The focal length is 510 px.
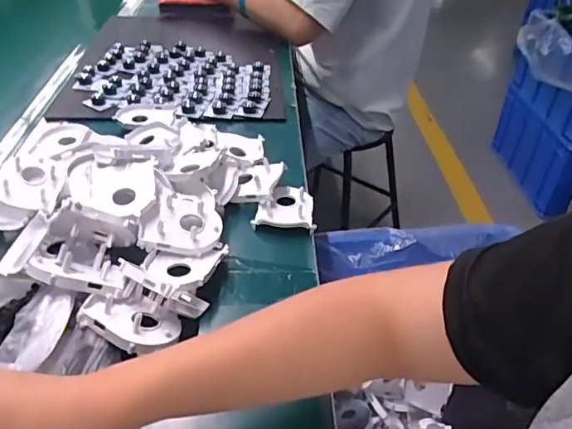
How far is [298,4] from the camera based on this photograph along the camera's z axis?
95.5 centimetres

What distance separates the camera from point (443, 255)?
790 millimetres

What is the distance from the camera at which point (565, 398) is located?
26.4cm

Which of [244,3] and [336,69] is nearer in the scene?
[244,3]

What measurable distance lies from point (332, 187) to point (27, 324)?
138.8 cm

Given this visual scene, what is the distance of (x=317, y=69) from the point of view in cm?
113.2

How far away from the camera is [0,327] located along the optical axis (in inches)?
17.63

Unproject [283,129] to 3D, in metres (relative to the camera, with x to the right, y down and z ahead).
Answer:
(-0.003, -0.129, 0.776)

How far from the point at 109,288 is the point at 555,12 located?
1.541 metres

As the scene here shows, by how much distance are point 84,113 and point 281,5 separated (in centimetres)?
43.4

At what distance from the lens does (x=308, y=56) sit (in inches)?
43.82

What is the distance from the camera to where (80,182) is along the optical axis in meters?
0.540

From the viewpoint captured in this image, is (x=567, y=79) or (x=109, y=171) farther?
(x=567, y=79)

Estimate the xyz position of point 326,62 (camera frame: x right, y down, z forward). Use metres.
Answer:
(0.087, -0.330, 1.104)

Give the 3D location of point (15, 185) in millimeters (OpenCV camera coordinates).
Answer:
(-284, -30, 536)

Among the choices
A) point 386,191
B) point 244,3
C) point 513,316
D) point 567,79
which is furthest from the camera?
point 386,191

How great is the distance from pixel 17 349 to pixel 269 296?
219 millimetres

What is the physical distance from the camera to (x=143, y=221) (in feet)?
1.644

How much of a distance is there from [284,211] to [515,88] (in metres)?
1.344

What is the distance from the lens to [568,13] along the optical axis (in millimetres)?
1482

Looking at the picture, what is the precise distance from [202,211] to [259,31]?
0.656 metres

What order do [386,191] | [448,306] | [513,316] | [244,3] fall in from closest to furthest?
[513,316]
[448,306]
[244,3]
[386,191]

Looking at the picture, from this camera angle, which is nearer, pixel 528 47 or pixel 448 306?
pixel 448 306
